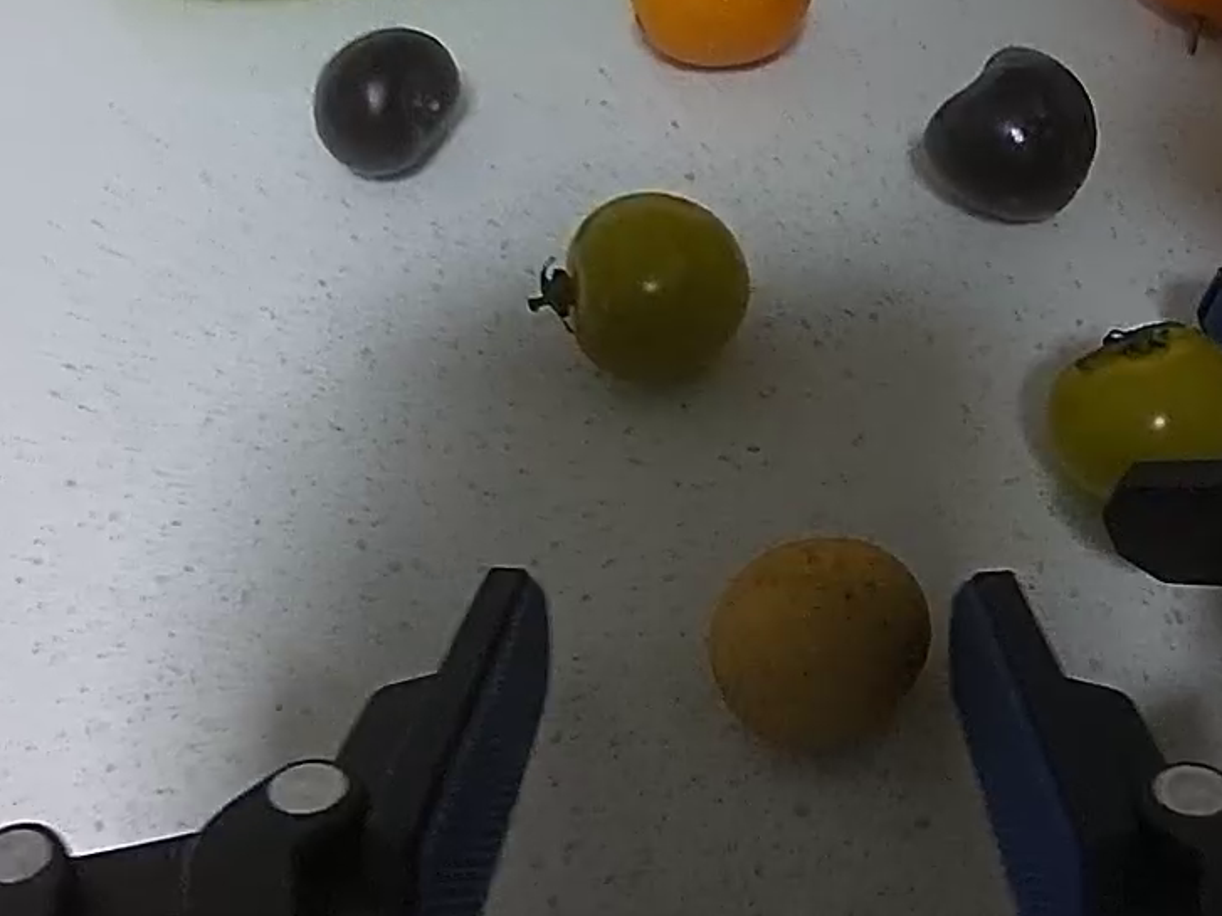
The green fruit near [653, 279] appears at a camera distance of 14.6 cm.
The real width of the green fruit near [653, 279] is roughly 2.8 cm.
